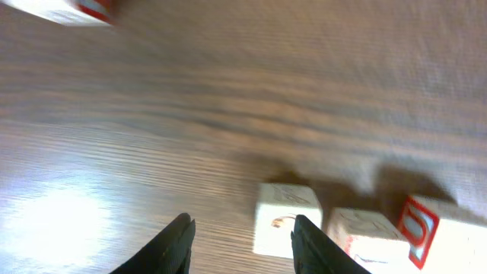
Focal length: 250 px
Input: Does the distance from the fingertips to the pale cube near (283, 215), in a straight line, come to more than 2 cm? True or false?
Output: True
Input: Tell me if the fingertips are on the left or right side of the red-framed cube near (418, 223) as seen in the image.
Output: Left
